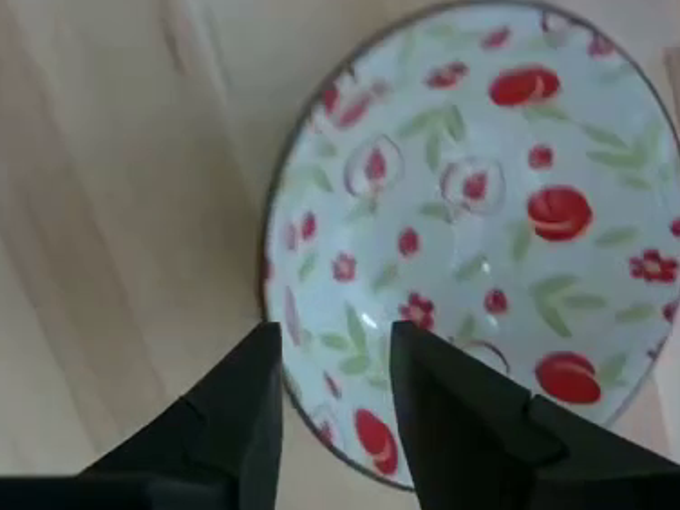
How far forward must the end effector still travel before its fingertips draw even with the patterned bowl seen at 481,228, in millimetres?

80 mm

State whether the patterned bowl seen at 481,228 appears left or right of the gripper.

right

